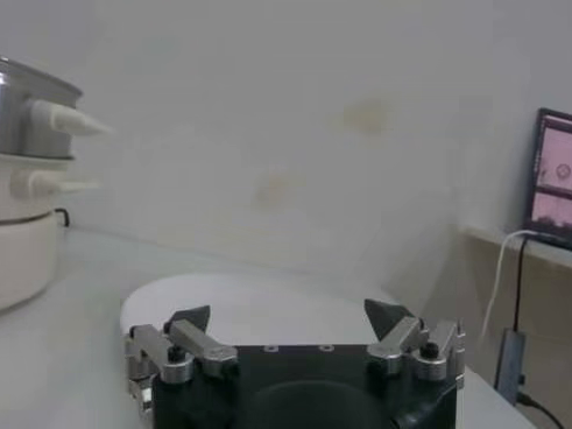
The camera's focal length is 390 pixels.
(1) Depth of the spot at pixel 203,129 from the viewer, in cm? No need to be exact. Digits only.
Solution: 70
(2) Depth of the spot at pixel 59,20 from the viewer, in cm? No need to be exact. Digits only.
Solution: 68
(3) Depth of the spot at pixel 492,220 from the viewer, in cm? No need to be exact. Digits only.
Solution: 80
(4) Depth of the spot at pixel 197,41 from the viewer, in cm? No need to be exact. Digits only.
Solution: 69
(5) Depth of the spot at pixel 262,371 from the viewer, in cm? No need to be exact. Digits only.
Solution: 15
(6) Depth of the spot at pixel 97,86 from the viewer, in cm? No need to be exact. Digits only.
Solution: 69
